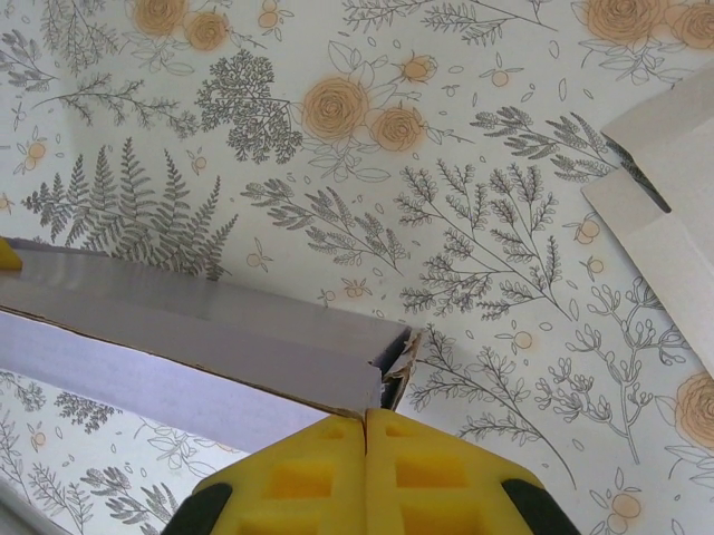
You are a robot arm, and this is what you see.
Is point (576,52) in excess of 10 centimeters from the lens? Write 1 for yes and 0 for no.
1
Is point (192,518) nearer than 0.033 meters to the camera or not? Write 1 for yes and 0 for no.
0
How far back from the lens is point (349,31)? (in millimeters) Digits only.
269
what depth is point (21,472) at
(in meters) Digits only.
0.275
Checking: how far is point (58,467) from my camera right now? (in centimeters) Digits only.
27.1
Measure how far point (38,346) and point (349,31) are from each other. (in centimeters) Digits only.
23.8
